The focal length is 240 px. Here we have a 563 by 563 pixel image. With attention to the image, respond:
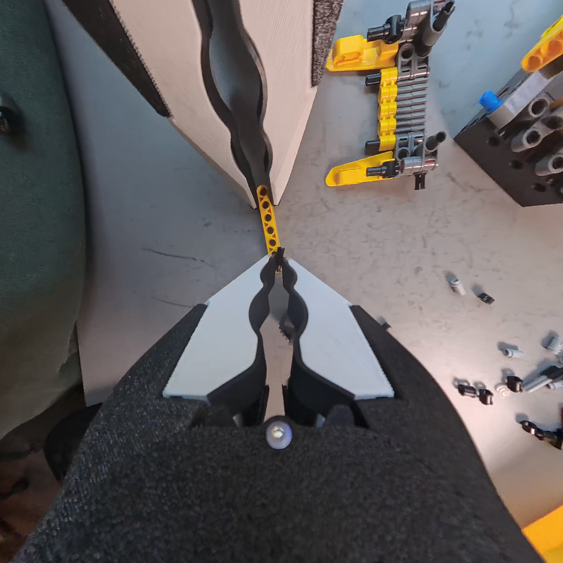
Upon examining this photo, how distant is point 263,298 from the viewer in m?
0.103

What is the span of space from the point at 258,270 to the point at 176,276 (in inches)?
3.53

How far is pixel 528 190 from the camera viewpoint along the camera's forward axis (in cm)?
12.2

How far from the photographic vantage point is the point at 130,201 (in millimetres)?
168

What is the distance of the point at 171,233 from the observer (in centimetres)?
17.0

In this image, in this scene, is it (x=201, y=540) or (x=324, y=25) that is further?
(x=324, y=25)

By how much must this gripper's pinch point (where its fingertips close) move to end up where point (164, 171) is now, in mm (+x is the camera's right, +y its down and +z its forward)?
(-79, -60, 7)

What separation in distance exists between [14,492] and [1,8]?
230.1 cm

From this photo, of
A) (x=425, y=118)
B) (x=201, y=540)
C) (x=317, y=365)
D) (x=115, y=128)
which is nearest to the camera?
(x=201, y=540)

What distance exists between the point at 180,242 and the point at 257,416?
0.148 m

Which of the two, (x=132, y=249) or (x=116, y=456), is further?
(x=132, y=249)

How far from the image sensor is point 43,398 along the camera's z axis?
0.207 meters

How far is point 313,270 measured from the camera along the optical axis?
16.2 cm

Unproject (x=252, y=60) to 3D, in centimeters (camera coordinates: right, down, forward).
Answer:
(-1.7, -13.0, 13.8)

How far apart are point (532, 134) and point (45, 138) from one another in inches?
10.26

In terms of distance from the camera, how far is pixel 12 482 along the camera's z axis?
135.9cm

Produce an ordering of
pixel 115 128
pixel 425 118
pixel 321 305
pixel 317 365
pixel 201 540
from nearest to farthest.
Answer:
pixel 201 540
pixel 317 365
pixel 321 305
pixel 425 118
pixel 115 128

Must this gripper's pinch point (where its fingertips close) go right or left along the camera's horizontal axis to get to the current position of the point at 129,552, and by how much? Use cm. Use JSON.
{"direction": "left", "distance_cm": 2.4}

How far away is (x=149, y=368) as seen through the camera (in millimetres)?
70

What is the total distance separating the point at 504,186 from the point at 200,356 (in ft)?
0.585

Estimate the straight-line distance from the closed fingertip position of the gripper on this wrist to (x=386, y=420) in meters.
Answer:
0.109

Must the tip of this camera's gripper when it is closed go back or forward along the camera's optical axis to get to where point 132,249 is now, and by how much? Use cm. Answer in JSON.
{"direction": "forward", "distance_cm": 2.4}

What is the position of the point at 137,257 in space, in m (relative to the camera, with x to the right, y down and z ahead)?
(-0.108, -0.018, 0.177)

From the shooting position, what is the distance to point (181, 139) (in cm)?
15.4

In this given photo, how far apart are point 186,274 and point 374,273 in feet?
0.439

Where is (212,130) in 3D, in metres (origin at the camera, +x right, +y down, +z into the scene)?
(-0.031, -0.067, 0.105)

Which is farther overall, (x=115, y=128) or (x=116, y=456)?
(x=115, y=128)
